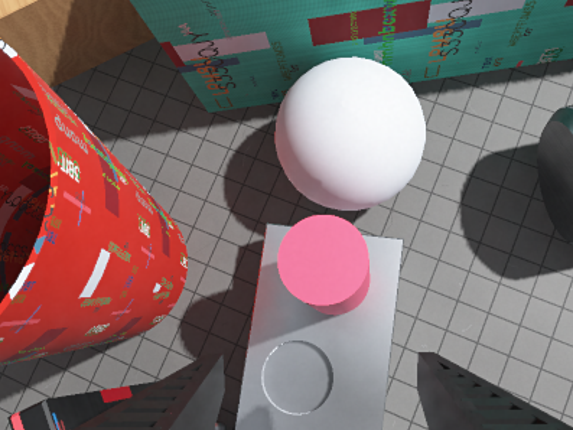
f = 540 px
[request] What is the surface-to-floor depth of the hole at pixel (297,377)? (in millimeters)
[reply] 3
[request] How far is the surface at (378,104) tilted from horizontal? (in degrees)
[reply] 23
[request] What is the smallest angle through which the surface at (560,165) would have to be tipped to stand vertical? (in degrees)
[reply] 0
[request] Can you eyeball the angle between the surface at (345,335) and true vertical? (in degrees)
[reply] 90
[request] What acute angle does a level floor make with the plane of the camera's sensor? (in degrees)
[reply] 17
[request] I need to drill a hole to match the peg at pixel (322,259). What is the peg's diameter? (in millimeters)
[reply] 26
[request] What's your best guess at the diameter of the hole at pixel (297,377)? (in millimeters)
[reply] 26
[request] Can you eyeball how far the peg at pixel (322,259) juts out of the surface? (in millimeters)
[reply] 47
